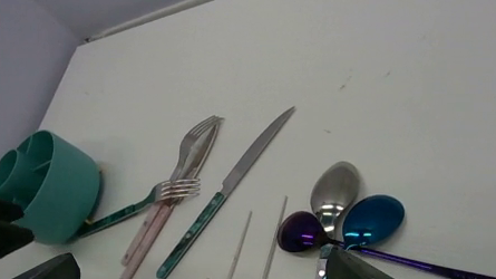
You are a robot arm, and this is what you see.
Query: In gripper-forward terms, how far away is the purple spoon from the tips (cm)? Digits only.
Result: 13.9
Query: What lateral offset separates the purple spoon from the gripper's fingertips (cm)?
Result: right: 7.6
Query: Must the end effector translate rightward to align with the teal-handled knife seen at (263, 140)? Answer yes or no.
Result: yes
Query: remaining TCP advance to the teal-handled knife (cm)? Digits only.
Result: 27.1
